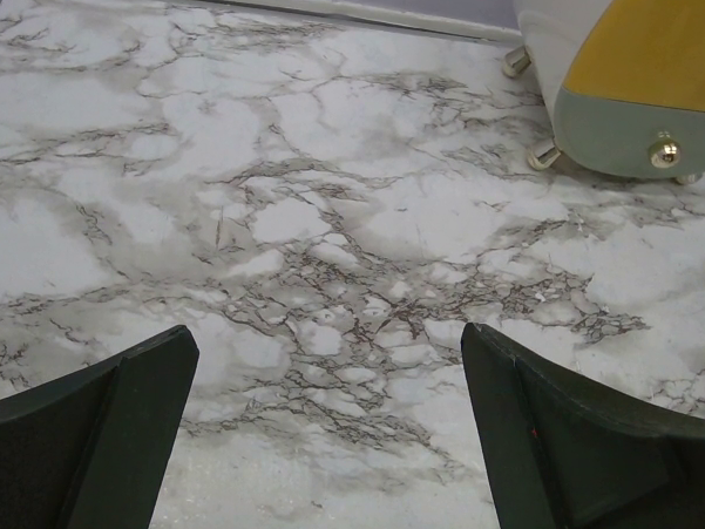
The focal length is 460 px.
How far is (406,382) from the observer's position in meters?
0.304

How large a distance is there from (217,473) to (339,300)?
134 millimetres

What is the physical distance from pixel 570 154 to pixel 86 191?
0.383 metres

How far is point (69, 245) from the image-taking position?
1.027 feet

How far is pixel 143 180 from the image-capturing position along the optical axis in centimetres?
34.9

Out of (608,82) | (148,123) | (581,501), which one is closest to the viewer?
(581,501)

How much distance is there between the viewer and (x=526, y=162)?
42.6 centimetres

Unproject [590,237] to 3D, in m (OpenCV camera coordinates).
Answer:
(0.204, -0.023, 0.394)

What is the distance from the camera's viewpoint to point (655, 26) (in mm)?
287

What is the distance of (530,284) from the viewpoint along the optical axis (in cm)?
36.0

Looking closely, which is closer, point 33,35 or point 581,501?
point 581,501

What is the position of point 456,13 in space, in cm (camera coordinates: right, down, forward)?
(11.8, -28.3, 52.3)

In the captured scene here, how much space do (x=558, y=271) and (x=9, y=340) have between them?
39.0cm

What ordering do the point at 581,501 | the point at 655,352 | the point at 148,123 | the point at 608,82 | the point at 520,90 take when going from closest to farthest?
the point at 581,501
the point at 608,82
the point at 655,352
the point at 148,123
the point at 520,90

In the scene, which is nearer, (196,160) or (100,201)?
(100,201)

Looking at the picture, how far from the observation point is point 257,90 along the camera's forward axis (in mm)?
414

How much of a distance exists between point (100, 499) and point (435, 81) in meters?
0.456

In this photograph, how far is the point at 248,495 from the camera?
25.7 cm

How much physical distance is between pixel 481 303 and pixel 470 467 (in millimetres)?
117

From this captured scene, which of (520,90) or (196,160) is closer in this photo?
(196,160)

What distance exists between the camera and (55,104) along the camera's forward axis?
0.370 metres

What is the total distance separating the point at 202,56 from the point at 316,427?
0.345 metres

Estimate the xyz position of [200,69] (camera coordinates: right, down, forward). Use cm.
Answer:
(-13.8, -17.5, 41.6)
